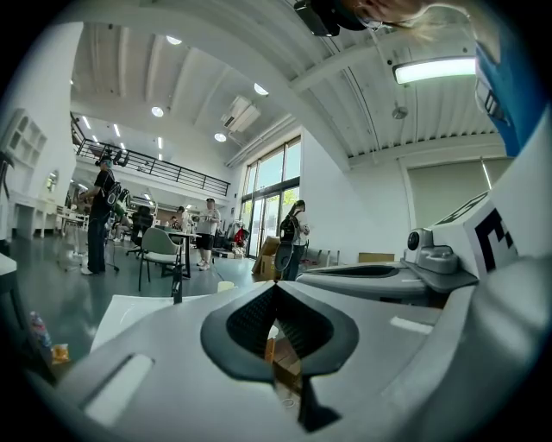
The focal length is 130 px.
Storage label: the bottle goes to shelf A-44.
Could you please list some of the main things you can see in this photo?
I can see several people, chairs, tables, a railing, tall windows, ceiling lights, and part of a grey and black device up close.
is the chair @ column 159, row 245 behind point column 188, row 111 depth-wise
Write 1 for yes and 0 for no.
0
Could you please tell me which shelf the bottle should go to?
The bottle should go to shelf A-44.
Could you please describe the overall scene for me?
This is a wide, fisheye-style view of a bright indoor room with white walls and a high, beamed ceiling. Several people are standing around the room near tables and chairs, with tall windows behind them. A grey surface with a black, pointed piece fills much of the foreground.
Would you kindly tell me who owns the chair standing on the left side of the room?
I'm sorry, but I can't tell who owns the chair from a photo.
